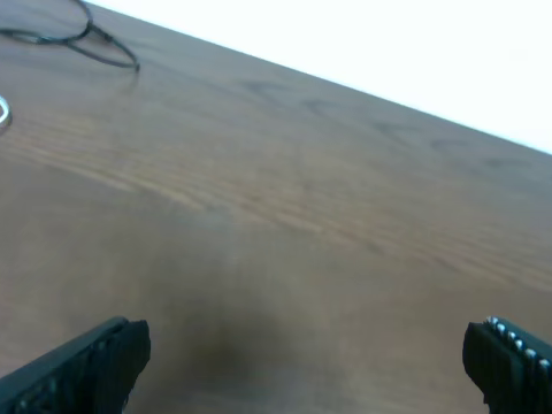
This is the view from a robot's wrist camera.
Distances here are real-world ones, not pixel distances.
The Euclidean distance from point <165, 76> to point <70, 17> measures 0.17 m.
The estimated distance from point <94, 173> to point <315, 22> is 0.38 m.
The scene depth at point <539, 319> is 0.36 m.
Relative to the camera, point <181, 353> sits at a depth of 0.26 m.
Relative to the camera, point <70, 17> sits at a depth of 0.53 m.
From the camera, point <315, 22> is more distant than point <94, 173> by 0.20 m.
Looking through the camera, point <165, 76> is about 0.49 m away.
